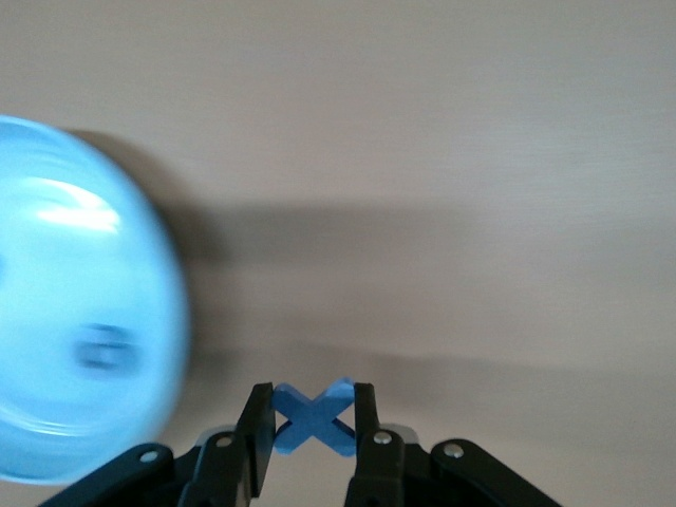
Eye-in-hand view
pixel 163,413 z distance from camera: 23.5 cm.
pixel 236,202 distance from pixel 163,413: 13.1 cm.
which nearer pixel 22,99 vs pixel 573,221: Pixel 573,221.
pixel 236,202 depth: 21.0 cm.
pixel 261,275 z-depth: 21.2 cm.
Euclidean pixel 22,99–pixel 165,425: 19.9 cm.
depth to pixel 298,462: 22.3 cm.
